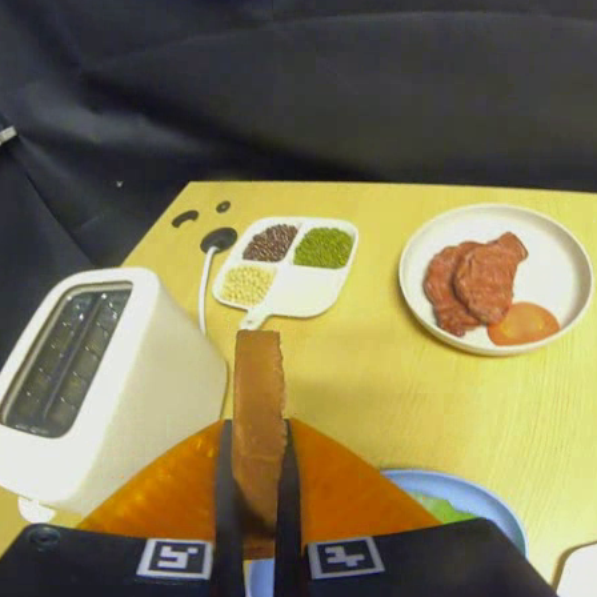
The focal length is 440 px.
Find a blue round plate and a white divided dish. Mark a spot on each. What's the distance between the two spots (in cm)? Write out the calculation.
Blue round plate: at (420, 481), depth ≈ 26.8 cm
White divided dish: at (301, 295), depth ≈ 46.7 cm
Offset across the image ≈ 16.2 cm
Depth offset = 46.7 - 26.8 = 19.9 cm
Total distance = √(offset across the image² + depth offset²) = √(16.2² + 19.9²) = 25.7 cm
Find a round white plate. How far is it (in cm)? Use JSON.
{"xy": [556, 277], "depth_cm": 38.8}
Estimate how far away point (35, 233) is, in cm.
86.4
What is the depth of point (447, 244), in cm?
46.3
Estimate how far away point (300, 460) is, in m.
0.111
